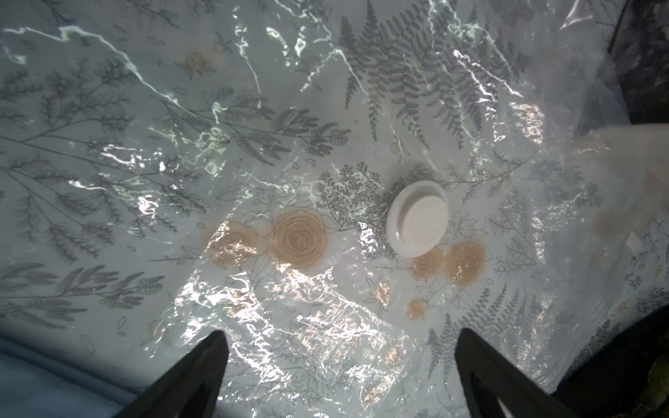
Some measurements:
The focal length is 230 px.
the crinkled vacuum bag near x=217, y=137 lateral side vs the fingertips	left
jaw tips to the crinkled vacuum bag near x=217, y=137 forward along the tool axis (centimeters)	7.7
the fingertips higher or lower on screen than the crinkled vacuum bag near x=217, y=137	lower
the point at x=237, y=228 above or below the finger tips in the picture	above
